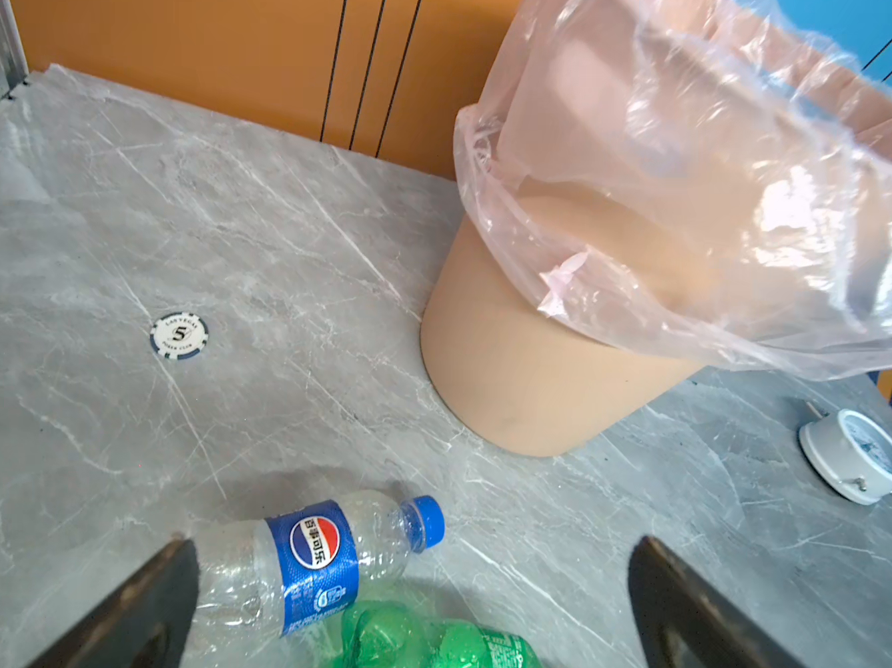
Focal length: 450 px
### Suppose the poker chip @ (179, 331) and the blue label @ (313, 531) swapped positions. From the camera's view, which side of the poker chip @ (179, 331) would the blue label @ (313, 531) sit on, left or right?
left

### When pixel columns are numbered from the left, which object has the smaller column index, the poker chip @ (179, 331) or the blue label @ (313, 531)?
the poker chip

